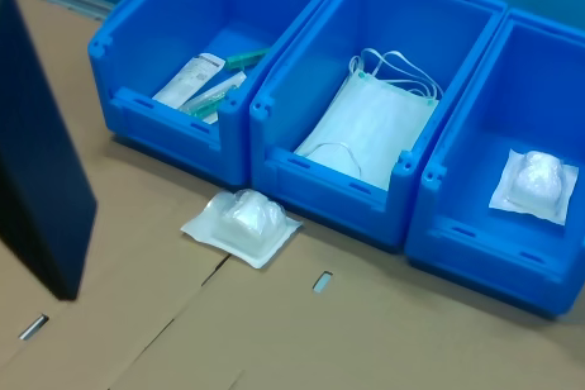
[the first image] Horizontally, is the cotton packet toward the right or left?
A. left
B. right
B. right
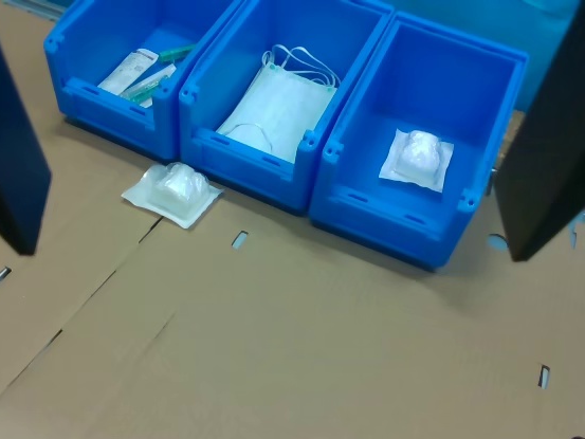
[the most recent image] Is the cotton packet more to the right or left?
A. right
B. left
B. left
